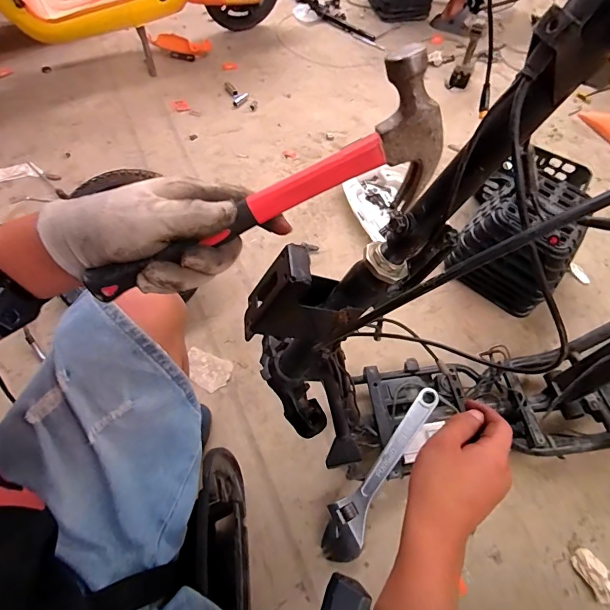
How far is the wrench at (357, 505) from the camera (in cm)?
76.5
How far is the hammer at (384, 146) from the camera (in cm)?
28.8
